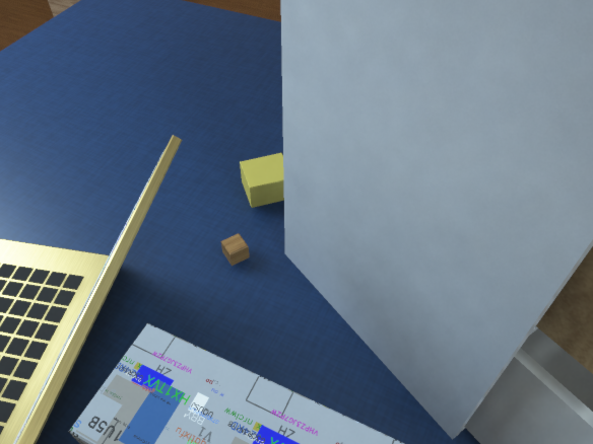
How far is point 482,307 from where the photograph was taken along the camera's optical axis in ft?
1.01

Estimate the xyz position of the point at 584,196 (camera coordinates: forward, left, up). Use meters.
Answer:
(0.221, -0.118, 0.011)

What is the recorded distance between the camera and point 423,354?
1.286 feet

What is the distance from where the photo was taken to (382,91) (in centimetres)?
29.3

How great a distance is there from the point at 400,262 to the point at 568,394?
0.404ft

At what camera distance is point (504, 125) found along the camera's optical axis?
237 mm

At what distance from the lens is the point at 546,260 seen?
9.96 inches

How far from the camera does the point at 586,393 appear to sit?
1.426 feet

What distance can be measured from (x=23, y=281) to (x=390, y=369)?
0.37 metres

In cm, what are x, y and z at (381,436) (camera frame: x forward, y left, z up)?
(21.6, -3.5, -9.0)

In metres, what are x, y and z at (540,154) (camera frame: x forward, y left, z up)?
(0.228, -0.104, 0.029)

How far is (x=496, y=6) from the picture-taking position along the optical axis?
0.21 m

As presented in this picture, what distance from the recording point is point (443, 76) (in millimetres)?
252

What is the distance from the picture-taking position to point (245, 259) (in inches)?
20.88
